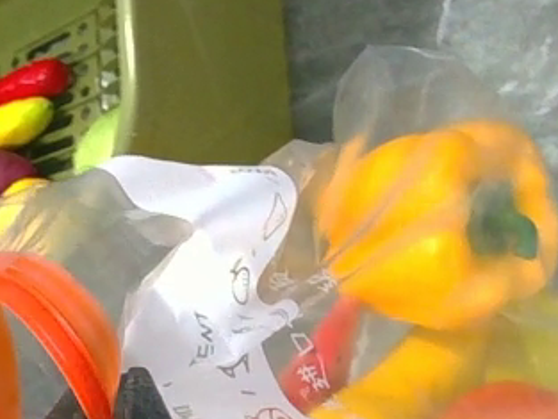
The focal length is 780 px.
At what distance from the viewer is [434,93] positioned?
0.42m

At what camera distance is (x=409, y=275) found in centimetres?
25.5

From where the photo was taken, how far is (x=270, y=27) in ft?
1.43

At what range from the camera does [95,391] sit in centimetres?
11.9

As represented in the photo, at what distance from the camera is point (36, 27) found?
0.58m

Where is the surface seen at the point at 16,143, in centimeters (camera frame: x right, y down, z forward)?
(-19.2, -4.9, 54.9)

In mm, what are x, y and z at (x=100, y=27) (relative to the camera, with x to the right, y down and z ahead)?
(-126, -127, 543)

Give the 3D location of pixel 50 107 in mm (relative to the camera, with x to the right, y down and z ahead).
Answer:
(-163, -73, 541)

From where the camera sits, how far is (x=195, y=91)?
35.2 cm

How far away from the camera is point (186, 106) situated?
343mm

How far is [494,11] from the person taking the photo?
41.5 cm

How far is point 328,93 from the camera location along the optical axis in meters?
0.46
